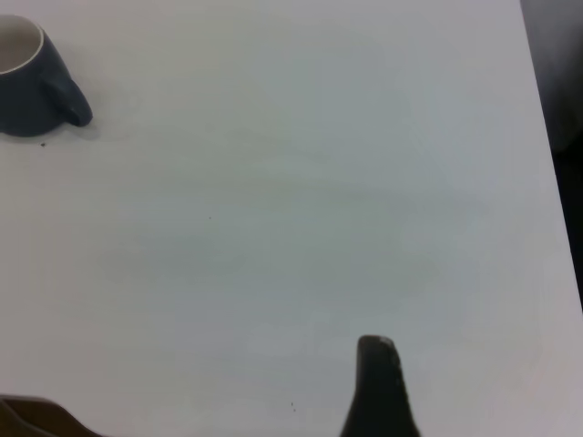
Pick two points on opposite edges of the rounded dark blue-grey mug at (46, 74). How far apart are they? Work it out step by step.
Physical span ≈ 9.5 cm
Opposite edges: (46, 33), (46, 132)
Span in pixels = 132 - 33 = 99 px
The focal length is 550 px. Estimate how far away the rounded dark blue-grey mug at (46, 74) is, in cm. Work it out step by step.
Distance = focal length × physical span / span in pixels = 550 × 9.5 / 99 = 52.8 cm
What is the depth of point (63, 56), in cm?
60.3
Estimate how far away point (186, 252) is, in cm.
50.1
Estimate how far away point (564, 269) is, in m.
0.51
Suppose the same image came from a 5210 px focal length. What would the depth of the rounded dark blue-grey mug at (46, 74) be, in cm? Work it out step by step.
Distance = focal length × physical span / span in pixels = 5210 × 9.5 / 99 = 499.9 cm
